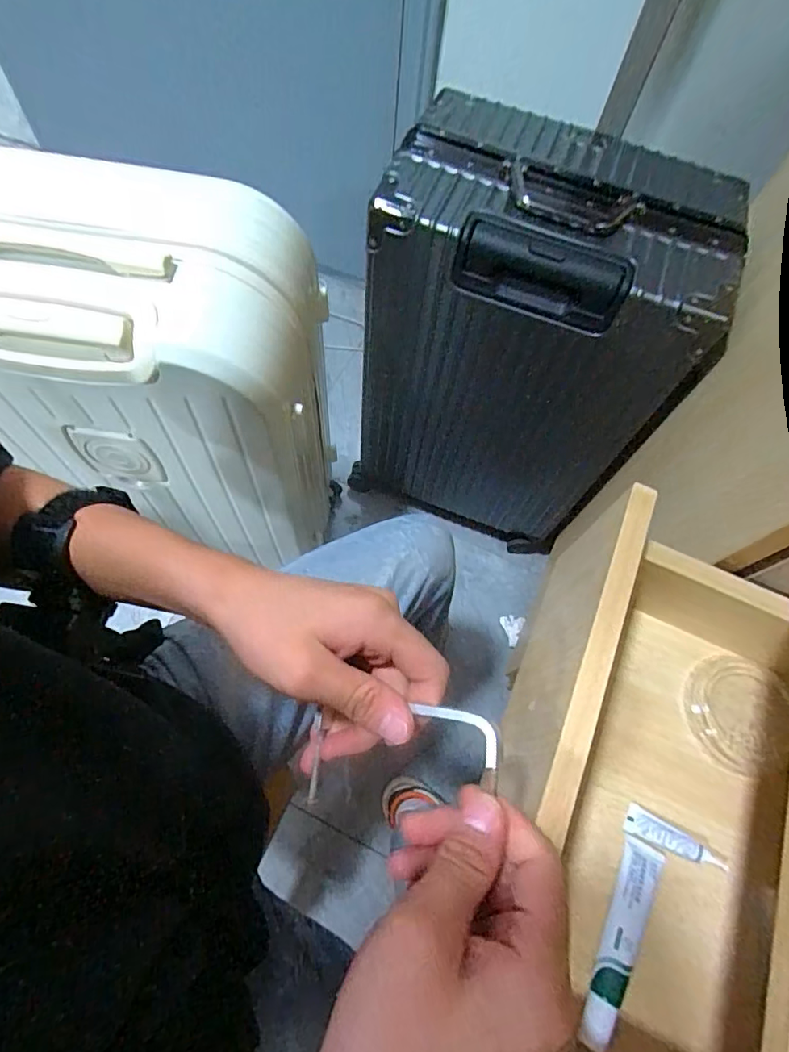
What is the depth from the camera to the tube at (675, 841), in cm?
36.7
